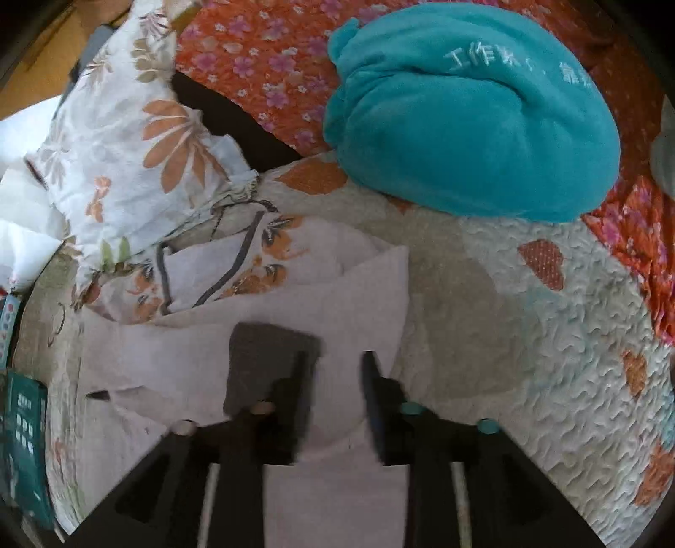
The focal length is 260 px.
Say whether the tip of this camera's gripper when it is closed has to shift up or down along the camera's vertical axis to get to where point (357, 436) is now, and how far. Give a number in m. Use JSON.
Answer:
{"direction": "down", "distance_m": 0.063}

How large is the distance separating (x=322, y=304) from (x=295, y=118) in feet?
0.991

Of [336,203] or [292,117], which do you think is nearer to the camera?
[336,203]

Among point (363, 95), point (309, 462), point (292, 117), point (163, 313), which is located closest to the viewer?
point (309, 462)

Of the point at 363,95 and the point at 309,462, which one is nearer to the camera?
the point at 309,462

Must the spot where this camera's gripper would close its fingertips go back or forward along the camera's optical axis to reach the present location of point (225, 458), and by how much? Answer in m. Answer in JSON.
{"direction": "back", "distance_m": 0.074}

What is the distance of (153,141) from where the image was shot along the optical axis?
23.6 centimetres

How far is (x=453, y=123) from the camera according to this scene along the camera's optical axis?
0.517 ft

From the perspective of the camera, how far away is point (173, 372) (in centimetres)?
19.2

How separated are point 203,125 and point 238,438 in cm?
39.9

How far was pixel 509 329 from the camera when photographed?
0.556 ft

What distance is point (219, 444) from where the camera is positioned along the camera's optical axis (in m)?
0.062

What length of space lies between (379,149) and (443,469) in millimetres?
230

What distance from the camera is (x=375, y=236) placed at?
0.779 ft

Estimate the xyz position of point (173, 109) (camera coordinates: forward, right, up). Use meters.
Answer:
(0.227, -0.210, 0.235)

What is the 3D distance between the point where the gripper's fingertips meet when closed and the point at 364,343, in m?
0.055

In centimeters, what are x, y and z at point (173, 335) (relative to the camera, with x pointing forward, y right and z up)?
(20.4, -14.8, -4.2)

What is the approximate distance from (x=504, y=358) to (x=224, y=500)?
0.194m

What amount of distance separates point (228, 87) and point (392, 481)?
475 mm

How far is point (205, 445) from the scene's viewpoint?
6.2cm

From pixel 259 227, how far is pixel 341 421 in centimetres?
21.7

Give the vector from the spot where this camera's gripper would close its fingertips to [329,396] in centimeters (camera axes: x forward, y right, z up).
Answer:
(4.1, -0.4, -3.7)

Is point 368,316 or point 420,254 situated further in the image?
point 420,254

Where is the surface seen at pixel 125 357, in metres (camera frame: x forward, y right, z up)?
(0.210, -0.229, -0.074)

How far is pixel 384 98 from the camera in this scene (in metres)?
0.178

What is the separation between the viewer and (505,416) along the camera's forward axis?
0.455 feet

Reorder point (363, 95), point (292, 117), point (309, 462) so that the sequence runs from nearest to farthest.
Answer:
point (309, 462)
point (363, 95)
point (292, 117)
